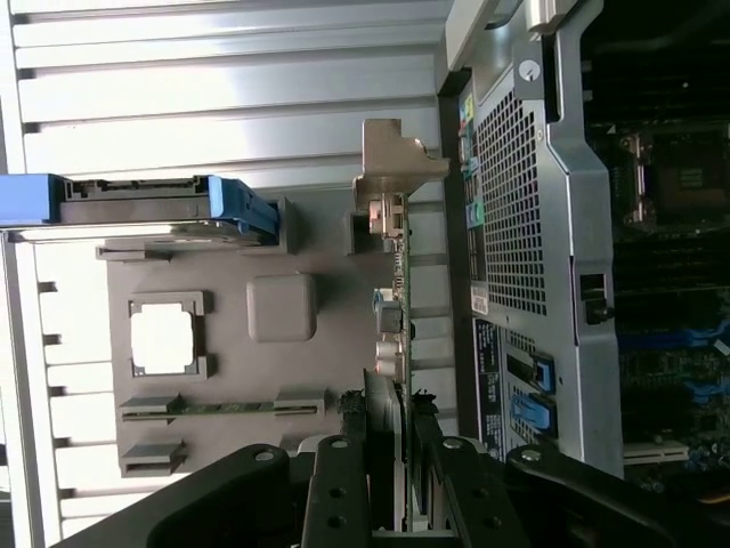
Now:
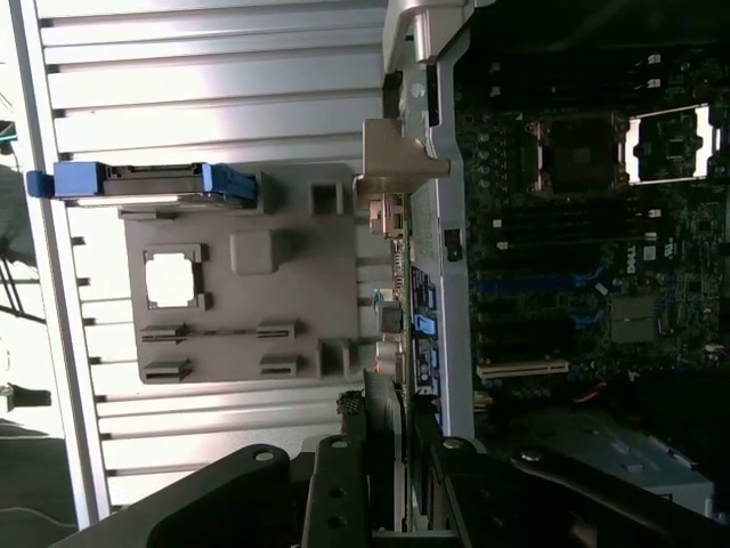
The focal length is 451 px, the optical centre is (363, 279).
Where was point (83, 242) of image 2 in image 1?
[54, 289]
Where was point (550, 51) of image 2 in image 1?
[649, 49]
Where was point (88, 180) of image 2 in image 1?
[38, 203]
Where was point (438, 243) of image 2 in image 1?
[571, 298]
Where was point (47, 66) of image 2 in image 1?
[19, 71]
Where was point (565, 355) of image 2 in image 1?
[678, 436]
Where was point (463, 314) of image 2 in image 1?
[611, 406]
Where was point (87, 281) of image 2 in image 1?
[56, 338]
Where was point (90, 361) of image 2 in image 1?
[56, 443]
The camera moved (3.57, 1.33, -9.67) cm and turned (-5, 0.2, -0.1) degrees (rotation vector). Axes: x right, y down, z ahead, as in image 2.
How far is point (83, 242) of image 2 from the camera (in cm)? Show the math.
In image 1: (54, 289)
Lens distortion: small
Without the rotation = (54, 289) rotated by (5, -0.2, 0.1) degrees = (51, 249)
Shift in x = 51 - 83 = -32 px
Pixels from centre = 51 - 363 = -312 px
Depth = (focal length * move right - pixels from centre * move ahead) / shift = (451 * 3.57 - (-312) * (-9.67)) / (-32) = (1610.07 - 3017.04) / (-32) = -1406.97 / (-32) = 44.0 cm
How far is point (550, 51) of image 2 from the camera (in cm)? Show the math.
In image 1: (649, 49)
Lens distortion: small
Without the rotation = (649, 49) rotated by (5, -0.2, 0.1) degrees = (662, -2)
Shift in x = 662 - 550 = 112 px
Pixels from centre = 662 - 363 = 299 px
Depth = (focal length * move right - pixels from centre * move ahead) / shift = (451 * 3.57 - 299 * (-9.67)) / 112 = (1610.07 - (-2891.33)) / 112 = 4501.4 / 112 = 40.2 cm
